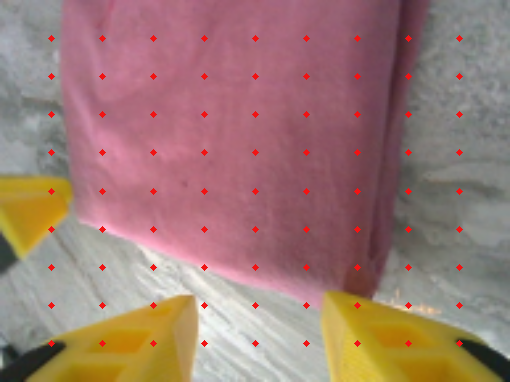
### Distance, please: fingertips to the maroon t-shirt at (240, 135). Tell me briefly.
64 millimeters from the fingertips.

